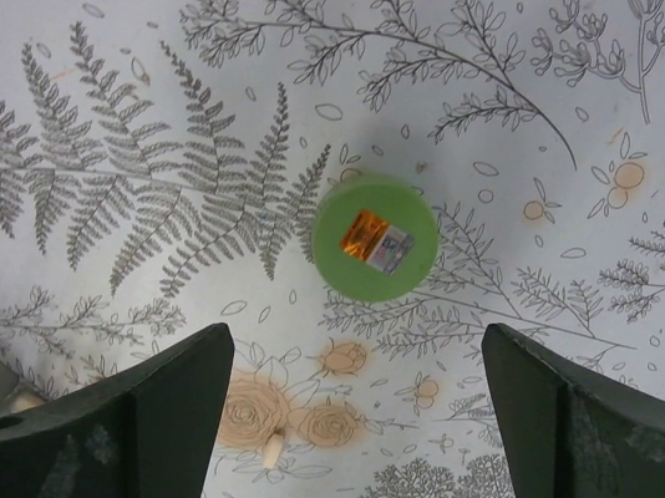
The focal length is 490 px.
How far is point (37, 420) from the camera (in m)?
0.079
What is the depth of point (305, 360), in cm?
22.7
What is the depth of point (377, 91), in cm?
18.4
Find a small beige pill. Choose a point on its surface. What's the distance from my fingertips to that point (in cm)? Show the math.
Where the fingertips would meet: at (354, 339), depth: about 14.9 cm
Small beige pill: at (274, 451), depth: about 23.8 cm
Ahead = object depth - fingertip depth = 23.8 - 14.9 = 8.9 cm
Right of the fingertips: about -4.0 cm
Down from the fingertips: about 6.7 cm
Total distance = sqrt(ahead^2 + right^2 + down^2) = sqrt(8.9^2 + (-4.0)^2 + 6.7^2) = 11.8 cm
